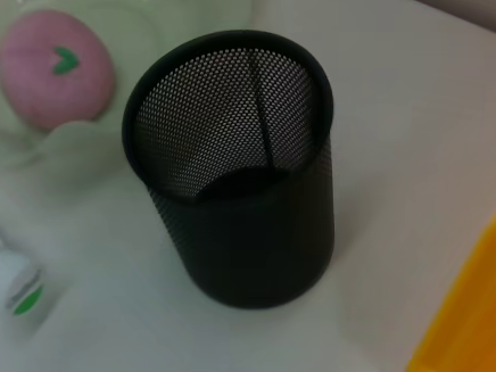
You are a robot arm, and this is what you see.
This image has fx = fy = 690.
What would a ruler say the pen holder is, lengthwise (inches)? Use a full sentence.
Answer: The true length of the pen holder, not its pixel size, is 5.0 in.
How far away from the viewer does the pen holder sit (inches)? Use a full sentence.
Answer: The z-distance from the camera to the pen holder is 10.3 in.
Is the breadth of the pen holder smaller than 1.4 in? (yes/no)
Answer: no
